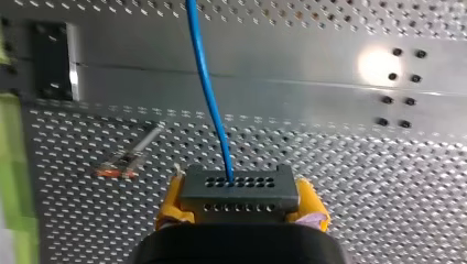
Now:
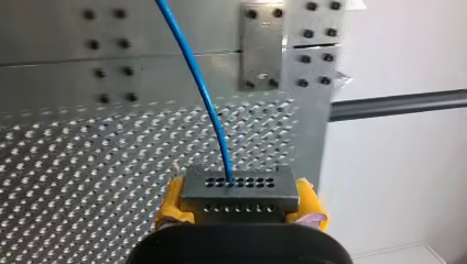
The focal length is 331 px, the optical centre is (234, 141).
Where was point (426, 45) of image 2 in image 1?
out of view
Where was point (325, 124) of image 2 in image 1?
out of view
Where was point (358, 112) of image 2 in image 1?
out of view
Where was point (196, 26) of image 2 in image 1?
out of view
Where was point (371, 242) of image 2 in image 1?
out of view
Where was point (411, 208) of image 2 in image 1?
out of view
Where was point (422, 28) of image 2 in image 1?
out of view
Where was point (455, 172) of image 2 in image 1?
out of view
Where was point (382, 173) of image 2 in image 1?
out of view
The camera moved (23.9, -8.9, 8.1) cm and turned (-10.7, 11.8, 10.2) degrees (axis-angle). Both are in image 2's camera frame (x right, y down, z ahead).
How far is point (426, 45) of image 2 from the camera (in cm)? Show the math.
Same point in image 1: out of view, so can't triangulate
Depth ≈ 124.9 cm
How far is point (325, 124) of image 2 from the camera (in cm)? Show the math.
Same point in image 1: out of view, so can't triangulate
Depth ≈ 46.1 cm
